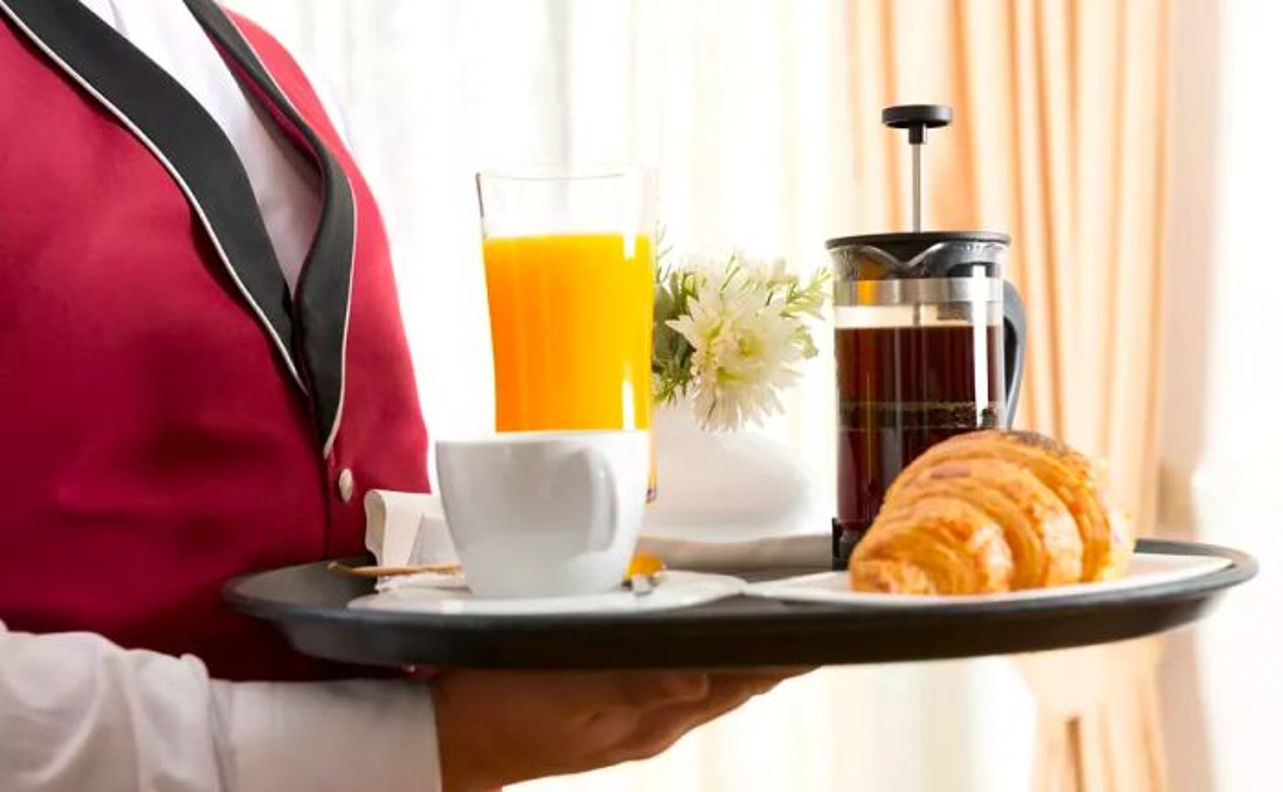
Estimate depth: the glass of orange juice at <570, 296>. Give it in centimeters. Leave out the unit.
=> 128.2
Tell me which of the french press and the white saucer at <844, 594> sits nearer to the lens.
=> white saucer
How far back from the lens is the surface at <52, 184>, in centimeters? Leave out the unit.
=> 116.0
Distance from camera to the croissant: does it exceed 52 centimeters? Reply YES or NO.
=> YES
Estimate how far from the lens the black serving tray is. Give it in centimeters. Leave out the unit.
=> 96.7
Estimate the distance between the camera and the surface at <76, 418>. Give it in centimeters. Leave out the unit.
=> 114.9
